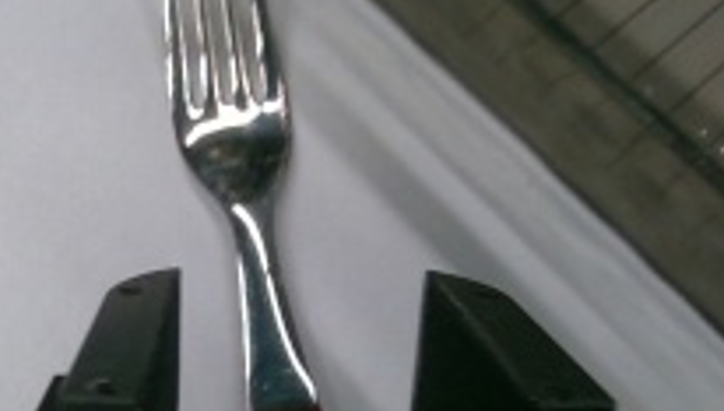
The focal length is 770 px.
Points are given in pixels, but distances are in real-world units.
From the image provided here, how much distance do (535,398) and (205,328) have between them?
0.082m

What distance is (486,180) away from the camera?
16.1 cm

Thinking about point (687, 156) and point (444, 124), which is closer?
point (687, 156)

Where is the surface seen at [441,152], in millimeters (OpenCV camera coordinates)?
(15, -10, 162)

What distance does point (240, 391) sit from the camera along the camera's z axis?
13.7 centimetres

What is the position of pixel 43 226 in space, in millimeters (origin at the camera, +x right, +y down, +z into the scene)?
(-63, 4, 143)

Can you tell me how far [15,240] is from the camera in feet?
0.463

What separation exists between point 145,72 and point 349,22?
4.5 centimetres

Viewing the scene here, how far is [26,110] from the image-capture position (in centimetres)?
15.2

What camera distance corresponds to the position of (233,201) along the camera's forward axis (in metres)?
0.150

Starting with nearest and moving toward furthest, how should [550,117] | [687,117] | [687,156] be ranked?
1. [687,156]
2. [550,117]
3. [687,117]

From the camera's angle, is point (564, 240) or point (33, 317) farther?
point (564, 240)

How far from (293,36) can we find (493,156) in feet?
0.161

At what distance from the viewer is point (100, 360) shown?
0.238ft

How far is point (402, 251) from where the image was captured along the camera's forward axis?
152mm

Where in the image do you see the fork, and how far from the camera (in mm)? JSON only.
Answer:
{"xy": [268, 363], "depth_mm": 138}

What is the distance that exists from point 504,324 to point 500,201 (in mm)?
75

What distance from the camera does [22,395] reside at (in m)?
0.129
